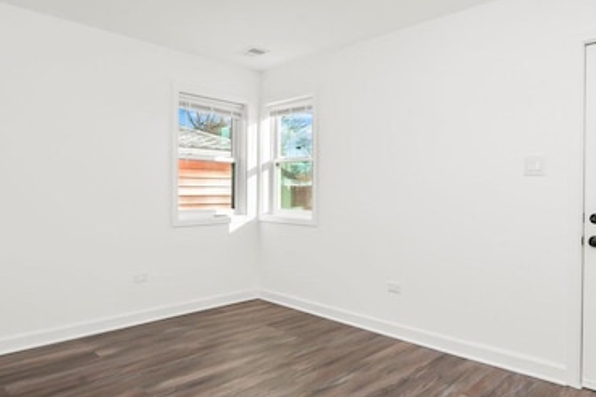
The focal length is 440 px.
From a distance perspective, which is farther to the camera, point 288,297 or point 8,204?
point 288,297

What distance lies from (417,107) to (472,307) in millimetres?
1660

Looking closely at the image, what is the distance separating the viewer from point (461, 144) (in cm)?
330

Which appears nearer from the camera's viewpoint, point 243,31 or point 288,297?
point 243,31

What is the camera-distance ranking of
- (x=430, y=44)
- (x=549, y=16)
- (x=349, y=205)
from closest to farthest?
1. (x=549, y=16)
2. (x=430, y=44)
3. (x=349, y=205)

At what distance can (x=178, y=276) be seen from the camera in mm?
4509

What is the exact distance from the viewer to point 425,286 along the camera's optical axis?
3.54 metres

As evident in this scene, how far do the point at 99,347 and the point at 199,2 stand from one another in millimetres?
2773

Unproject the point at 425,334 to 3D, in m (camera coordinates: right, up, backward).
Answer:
(1.05, -1.11, -3.50)

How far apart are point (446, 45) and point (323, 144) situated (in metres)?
1.54

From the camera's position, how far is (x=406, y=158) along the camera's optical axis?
3.69 metres

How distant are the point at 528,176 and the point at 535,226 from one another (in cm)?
35

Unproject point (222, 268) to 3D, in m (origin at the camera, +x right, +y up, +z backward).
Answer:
(-0.80, -0.76, -4.85)

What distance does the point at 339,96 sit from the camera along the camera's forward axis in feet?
14.0

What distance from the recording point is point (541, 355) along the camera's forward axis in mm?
2848

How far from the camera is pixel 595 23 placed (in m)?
2.59

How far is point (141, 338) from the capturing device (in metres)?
3.82

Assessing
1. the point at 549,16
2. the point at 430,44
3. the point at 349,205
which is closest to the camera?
the point at 549,16

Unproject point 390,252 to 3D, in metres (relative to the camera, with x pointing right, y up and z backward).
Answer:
(0.83, -0.48, -3.82)

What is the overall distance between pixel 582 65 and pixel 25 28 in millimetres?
4040

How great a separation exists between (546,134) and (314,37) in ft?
7.11

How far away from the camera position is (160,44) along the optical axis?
14.1ft
